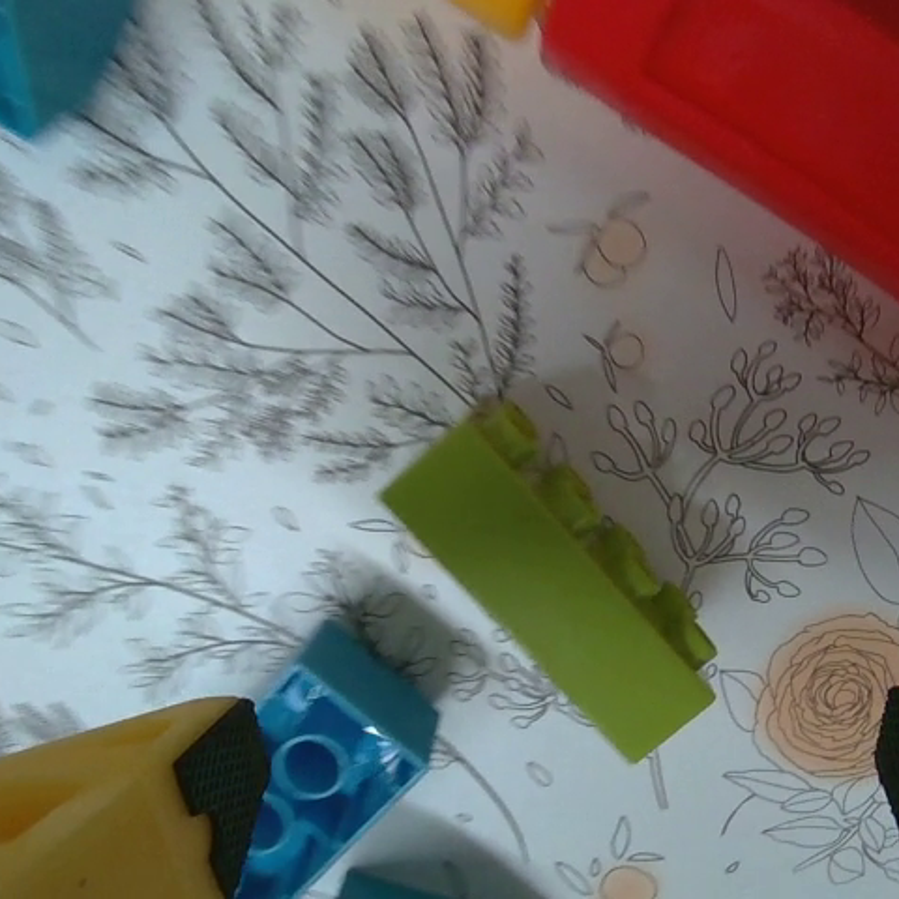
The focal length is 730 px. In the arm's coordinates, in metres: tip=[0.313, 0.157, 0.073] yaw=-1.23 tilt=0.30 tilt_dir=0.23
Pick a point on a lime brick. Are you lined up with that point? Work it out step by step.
Lime brick: pixel (547, 579)
Spot straight below the gripper: (563, 644)
Gap right in the picture ≈ -0.002 m
Gap up in the picture ≈ 0.011 m
Picture right, in the arm's axes = (cos(yaw), sin(yaw)) = (cos(-1.23), sin(-1.23)) = (0.334, -0.942)
Picture up, in the arm's axes = (-sin(yaw), cos(yaw)) = (0.942, 0.334)
Move = gap right × picture right + gap up × picture up = -0.002 × (0.334, -0.942) + 0.011 × (0.942, 0.334) = (0.010, 0.006) m
New position = tip + move = (0.313, 0.157) + (0.010, 0.006) = (0.323, 0.163) m
Distance to move = √(0.010² + 0.006²) = 0.012 m
Lined up (within 0.02 m)? 0.012 < 0.02, so yes
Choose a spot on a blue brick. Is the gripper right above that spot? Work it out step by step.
Blue brick: pixel (313, 768)
Spot straight below the gripper: (563, 644)
Gap right in the picture ≈ -0.046 m
Gap up in the picture ≈ -0.028 m
Picture right, in the arm's axes = (cos(yaw), sin(yaw)) = (cos(-1.23), sin(-1.23)) = (0.334, -0.942)
Picture up, in the arm's axes = (-sin(yaw), cos(yaw)) = (0.942, 0.334)
Move = gap right × picture right + gap up × picture up = -0.046 × (0.334, -0.942) + (-0.028) × (0.942, 0.334) = (-0.042, 0.034) m
New position = tip + move = (0.313, 0.157) + (-0.042, 0.034) = (0.271, 0.191) m
Distance to move = √((-0.042)² + 0.034²) = 0.054 m
Lined up (within 0.02 m)? 0.054 ≥ 0.02, so no
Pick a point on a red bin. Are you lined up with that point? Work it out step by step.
Red bin: pixel (858, 171)
Spot straight below the gripper: (563, 644)
Gap right in the picture ≈ 0.042 m
Gap up in the picture ≈ 0.071 m
Picture right, in the arm's axes = (cos(yaw), sin(yaw)) = (cos(-1.23), sin(-1.23)) = (0.334, -0.942)
Picture up, in the arm's axes = (-sin(yaw), cos(yaw)) = (0.942, 0.334)
Move = gap right × picture right + gap up × picture up = 0.042 × (0.334, -0.942) + 0.071 × (0.942, 0.334) = (0.081, -0.016) m
New position = tip + move = (0.313, 0.157) + (0.081, -0.016) = (0.394, 0.141) m
Distance to move = √(0.081² + (-0.016)²) = 0.083 m
Lined up (within 0.02 m)? 0.083 ≥ 0.02, so no
